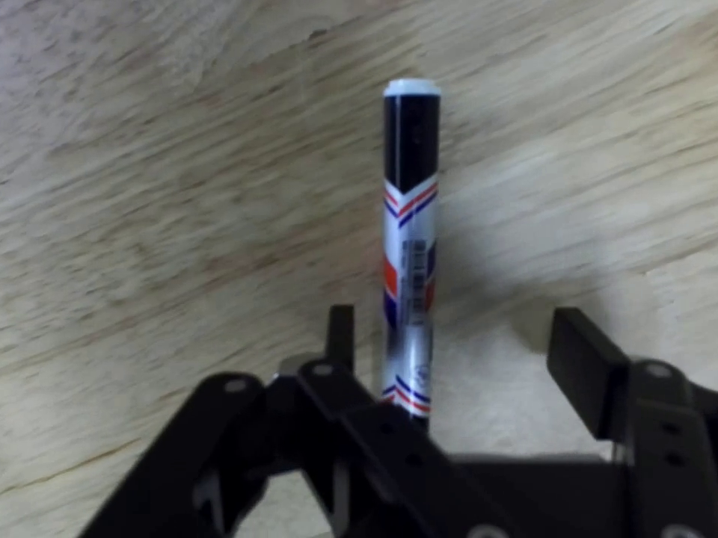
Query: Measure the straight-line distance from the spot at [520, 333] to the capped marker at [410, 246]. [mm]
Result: approx. 50mm
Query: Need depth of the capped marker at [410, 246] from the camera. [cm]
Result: approx. 15.6cm
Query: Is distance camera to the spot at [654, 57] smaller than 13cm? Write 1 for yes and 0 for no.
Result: 0
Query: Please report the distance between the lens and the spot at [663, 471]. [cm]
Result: approx. 8.4cm
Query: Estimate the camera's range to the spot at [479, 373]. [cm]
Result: approx. 17.9cm
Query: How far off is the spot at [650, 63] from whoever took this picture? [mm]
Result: approx. 158mm
